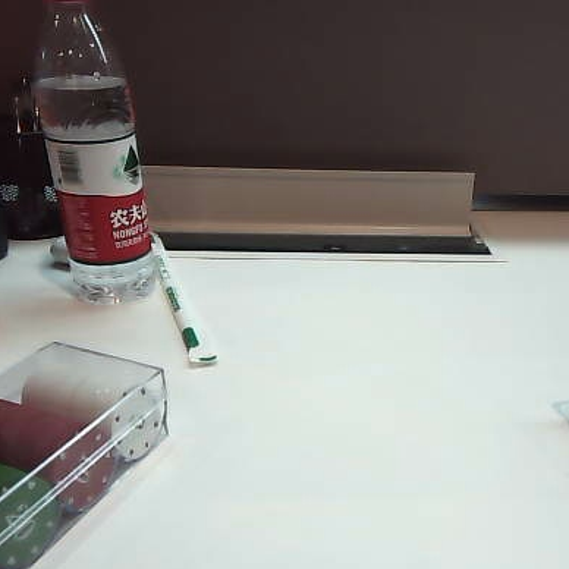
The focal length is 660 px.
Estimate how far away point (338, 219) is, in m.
0.711
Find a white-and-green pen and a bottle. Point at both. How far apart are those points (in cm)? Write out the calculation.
White-and-green pen: pixel (201, 352), depth ≈ 45.4 cm
Bottle: pixel (81, 87), depth ≈ 44.9 cm
Difference in the image plane ≈ 19.5 cm
Depth difference = 45.4 − 44.9 = 0.5 cm
Straight-line distance = √(difference in the image plane² + depth difference²) = √(19.5² + 0.5²) = 19.5 cm
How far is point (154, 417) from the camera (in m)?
0.361
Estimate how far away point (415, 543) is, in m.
0.310
